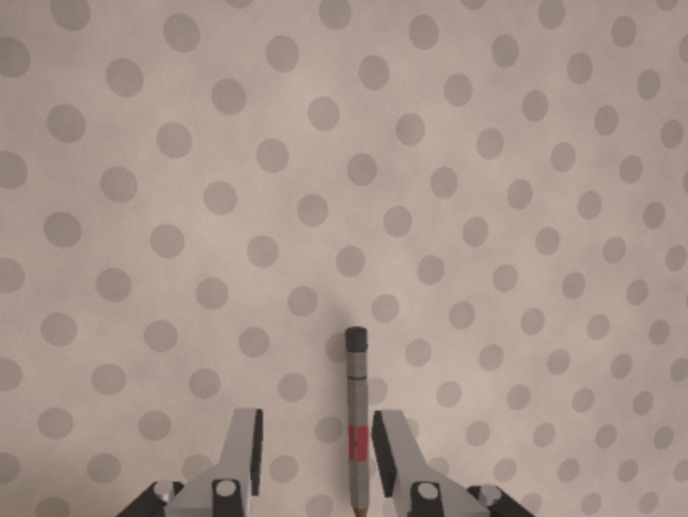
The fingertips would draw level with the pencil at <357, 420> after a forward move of 3.2 cm.
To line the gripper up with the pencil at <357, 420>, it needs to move 1.9 cm to the right.
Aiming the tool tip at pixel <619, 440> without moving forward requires 15.7 cm to the right and 6.5 cm down.
